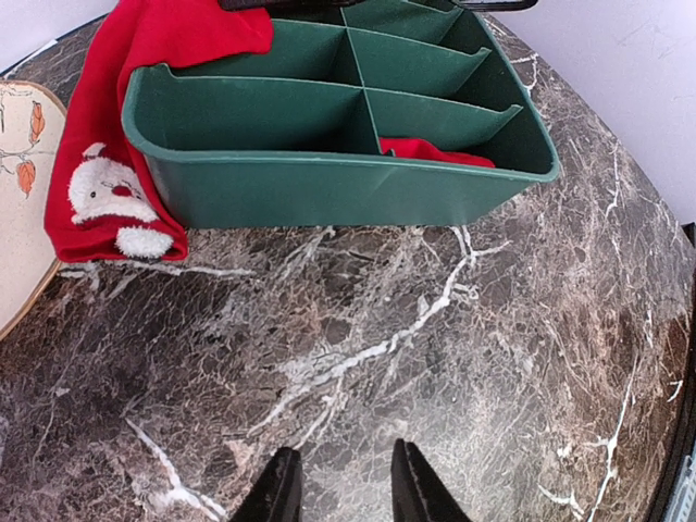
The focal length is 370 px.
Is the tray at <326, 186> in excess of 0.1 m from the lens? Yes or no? yes
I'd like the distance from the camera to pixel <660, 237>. About 0.377 m.
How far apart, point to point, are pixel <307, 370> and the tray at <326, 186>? 0.097 m
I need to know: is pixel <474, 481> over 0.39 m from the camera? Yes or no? no
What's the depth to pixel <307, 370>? Its depth is about 0.196 m.
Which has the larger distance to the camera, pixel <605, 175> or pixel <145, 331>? I think pixel <605, 175>.
